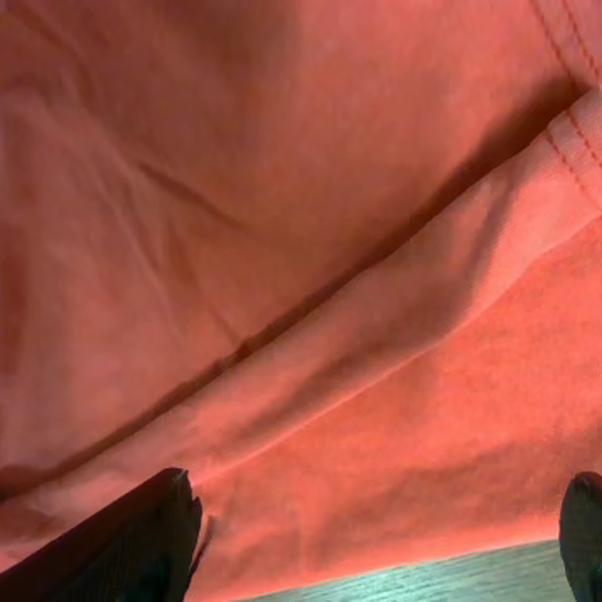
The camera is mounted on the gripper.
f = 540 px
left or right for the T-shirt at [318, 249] left
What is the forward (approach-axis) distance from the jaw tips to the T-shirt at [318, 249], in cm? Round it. 9
